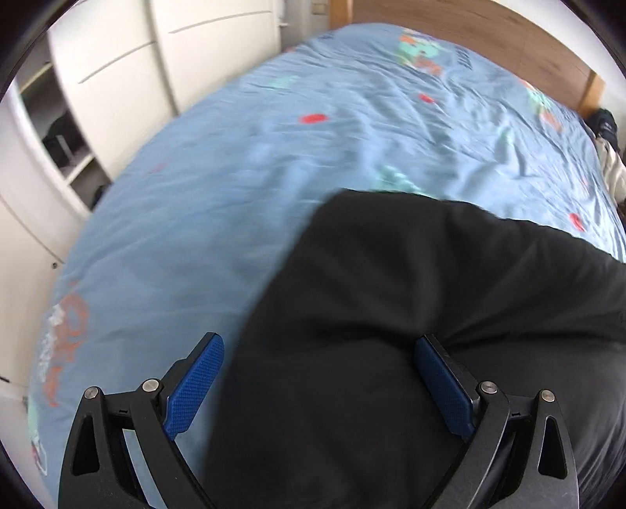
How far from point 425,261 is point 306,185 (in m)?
0.165

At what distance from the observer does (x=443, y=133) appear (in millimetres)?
320

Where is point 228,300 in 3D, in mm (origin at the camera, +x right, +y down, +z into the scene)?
(-76, 29, 195)

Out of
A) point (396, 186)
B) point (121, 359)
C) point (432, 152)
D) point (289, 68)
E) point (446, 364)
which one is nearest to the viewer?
point (446, 364)

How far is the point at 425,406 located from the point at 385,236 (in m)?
0.099

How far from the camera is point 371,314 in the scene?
4.91 inches

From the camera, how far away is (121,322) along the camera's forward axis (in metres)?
0.188

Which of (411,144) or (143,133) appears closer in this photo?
(411,144)

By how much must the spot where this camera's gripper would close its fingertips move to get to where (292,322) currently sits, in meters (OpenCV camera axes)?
(-0.014, -0.004, 0.002)

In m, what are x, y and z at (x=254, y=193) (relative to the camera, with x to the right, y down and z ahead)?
(-0.069, -0.081, 0.251)

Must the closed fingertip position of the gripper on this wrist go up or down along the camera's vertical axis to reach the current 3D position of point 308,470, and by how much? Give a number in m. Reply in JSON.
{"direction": "down", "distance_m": 0.059}

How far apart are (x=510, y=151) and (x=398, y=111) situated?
0.809 feet

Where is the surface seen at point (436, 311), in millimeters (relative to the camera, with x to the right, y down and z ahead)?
(67, 25, 123)

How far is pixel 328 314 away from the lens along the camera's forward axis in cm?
12.9

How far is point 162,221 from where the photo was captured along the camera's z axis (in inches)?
9.59

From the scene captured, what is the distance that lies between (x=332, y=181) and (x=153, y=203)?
0.781 ft

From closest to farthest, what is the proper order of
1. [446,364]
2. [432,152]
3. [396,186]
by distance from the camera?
[446,364] < [396,186] < [432,152]

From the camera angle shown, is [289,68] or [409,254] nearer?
[409,254]

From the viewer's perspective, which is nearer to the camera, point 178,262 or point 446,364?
point 446,364

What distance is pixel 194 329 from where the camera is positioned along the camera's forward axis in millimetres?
184

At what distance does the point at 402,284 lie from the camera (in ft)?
0.425

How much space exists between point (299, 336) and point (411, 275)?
2.84 inches

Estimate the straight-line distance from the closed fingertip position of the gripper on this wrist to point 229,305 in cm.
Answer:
9.7

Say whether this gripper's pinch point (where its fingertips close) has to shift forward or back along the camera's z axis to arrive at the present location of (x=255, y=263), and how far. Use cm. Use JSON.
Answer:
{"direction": "forward", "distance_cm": 7.9}

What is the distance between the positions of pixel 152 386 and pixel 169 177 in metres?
0.320

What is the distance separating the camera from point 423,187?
0.250 m

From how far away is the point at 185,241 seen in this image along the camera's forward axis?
22.6cm
